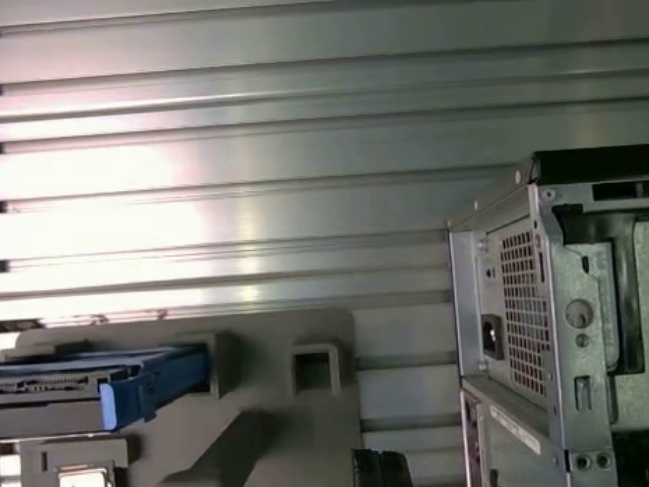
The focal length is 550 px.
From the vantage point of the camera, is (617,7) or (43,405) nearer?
(43,405)

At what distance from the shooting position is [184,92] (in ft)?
1.227

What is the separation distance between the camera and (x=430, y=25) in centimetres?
37.1

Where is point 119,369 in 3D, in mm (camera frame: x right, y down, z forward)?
(-81, 50, 219)

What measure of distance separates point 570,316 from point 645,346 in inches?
1.48

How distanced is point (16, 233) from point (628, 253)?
36.0 cm

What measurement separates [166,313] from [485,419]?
208mm

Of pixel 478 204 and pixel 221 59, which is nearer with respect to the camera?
pixel 478 204

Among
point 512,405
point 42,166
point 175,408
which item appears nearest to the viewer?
point 512,405

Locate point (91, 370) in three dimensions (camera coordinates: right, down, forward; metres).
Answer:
(-0.092, 0.050, 0.217)

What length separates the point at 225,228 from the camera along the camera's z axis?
365mm

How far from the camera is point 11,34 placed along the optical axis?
0.383m

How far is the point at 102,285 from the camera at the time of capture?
0.365 metres

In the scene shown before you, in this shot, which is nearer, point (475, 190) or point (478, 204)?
point (478, 204)

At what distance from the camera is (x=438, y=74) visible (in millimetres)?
368

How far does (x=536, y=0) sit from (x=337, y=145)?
167 mm

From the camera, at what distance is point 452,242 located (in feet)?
1.143

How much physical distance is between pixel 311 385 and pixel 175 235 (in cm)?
13.3

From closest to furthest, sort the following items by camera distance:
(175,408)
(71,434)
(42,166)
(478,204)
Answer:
(71,434)
(478,204)
(175,408)
(42,166)

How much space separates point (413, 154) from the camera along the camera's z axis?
0.364 metres

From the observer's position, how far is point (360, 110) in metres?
0.368

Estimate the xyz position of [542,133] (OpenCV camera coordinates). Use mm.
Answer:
(144, -73, 362)

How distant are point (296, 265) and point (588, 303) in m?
0.208
